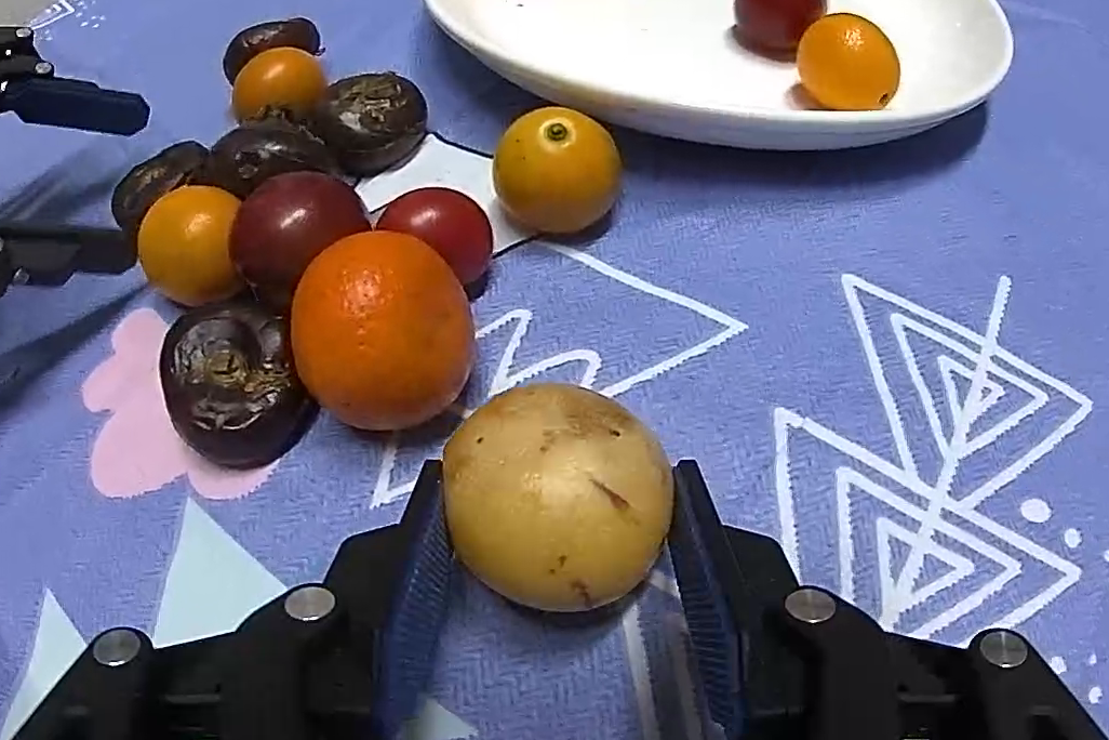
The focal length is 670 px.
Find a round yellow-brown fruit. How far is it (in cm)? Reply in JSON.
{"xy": [556, 479], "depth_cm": 10.5}
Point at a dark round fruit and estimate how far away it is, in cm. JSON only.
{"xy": [237, 401], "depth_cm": 14.4}
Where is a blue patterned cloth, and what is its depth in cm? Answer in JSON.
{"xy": [1047, 361], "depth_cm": 15.7}
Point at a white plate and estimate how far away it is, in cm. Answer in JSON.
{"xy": [633, 44], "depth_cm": 25.0}
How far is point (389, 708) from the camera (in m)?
0.066
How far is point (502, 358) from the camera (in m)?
0.170
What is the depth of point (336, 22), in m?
0.292
